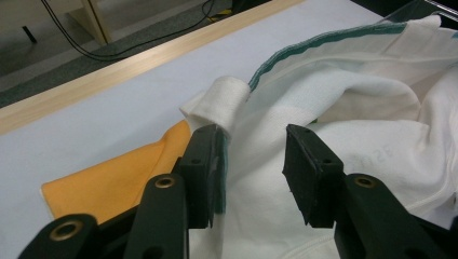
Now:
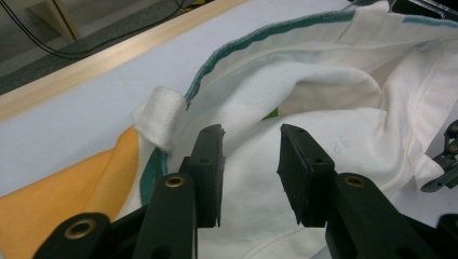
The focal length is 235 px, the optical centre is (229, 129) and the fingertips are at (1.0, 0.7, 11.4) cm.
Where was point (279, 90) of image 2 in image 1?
[328, 95]
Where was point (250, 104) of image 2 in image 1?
[300, 107]
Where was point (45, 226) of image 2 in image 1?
[100, 208]
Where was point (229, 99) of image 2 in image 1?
[280, 101]
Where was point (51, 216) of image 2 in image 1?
[104, 200]
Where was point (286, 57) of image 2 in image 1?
[332, 65]
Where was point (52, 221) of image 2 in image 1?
[106, 204]
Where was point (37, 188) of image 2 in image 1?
[89, 173]
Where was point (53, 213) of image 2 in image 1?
[106, 197]
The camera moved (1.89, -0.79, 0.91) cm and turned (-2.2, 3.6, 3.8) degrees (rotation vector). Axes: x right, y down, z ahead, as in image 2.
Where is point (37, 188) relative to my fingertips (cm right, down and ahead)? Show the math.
Same point in image 1: (89, 173)
Lens distortion: small
Without the rotation = (89, 173) rotated by (2.2, -3.6, -3.8) degrees = (72, 175)
Shift in x = 72 - 37 = 35 px
Pixels from centre = 72 - 229 = -157 px
Depth = (focal length * move right - pixels from centre * move ahead) / shift = (235 * 1.89 - (-157) * 0.91) / 35 = (444.15 - (-142.87)) / 35 = 587.02 / 35 = 16.8 cm
Right of the camera ~ -13.9 cm
Down from the camera ~ 4.2 cm
From the fingertips = (right, down, depth) - fingertips = (-13.9, 4.2, 16.8) - (1.0, 0.7, 11.4) = (-14.9, 3.5, 5.4) cm
If I closed now, would that point be between the fingertips? no
